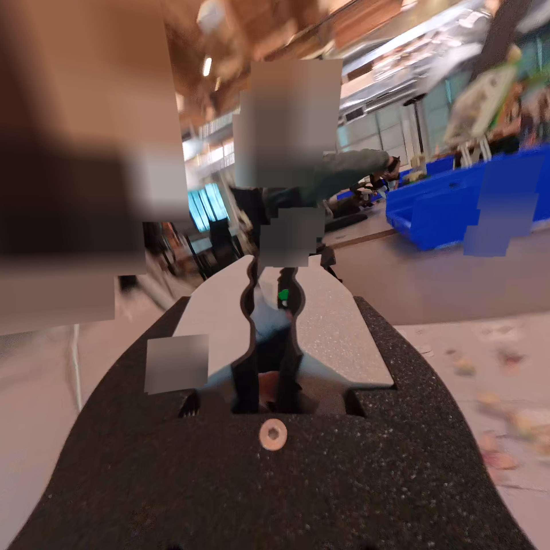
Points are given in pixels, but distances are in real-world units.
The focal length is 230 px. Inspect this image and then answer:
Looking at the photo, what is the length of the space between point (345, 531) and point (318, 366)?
33mm

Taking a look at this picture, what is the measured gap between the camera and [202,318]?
0.273 feet

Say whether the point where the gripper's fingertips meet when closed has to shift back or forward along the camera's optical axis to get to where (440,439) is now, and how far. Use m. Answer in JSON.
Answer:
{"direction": "back", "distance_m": 0.091}

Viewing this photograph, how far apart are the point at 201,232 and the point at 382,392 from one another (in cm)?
355.5

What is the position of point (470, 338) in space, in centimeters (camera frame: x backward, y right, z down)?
(-22.1, 18.7, 6.1)

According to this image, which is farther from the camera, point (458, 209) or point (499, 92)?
point (499, 92)

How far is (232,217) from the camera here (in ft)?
15.635

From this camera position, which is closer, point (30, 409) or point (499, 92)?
point (30, 409)

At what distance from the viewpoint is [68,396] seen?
17.1 cm

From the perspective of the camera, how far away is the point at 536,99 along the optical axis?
670mm

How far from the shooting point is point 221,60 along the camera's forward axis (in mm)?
3823

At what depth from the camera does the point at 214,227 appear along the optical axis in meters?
2.848

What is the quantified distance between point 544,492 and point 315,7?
5309 mm

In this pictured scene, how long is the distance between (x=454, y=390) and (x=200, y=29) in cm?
469.5

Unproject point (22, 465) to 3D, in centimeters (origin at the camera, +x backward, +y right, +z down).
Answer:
(-13.6, -14.9, 11.2)

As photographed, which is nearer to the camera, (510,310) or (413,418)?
(413,418)

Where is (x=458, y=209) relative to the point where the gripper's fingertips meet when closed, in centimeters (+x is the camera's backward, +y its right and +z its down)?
(-25.9, 32.2, -10.4)

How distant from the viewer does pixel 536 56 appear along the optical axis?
403.0 centimetres

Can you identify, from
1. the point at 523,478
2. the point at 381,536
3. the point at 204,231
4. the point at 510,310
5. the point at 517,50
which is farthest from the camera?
the point at 204,231

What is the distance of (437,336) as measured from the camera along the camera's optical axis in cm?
23.7

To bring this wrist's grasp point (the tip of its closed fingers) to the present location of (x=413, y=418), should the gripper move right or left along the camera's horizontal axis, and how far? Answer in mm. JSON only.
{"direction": "right", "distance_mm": 35}

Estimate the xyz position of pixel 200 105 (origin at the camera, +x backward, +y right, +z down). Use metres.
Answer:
(-4.350, -1.407, -3.200)

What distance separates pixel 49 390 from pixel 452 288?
42.9cm

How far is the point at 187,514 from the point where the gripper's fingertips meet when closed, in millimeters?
117

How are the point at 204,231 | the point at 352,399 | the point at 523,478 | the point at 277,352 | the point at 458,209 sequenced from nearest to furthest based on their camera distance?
the point at 352,399
the point at 523,478
the point at 277,352
the point at 458,209
the point at 204,231

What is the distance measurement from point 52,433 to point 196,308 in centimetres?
16.2

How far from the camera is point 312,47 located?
397.3 centimetres
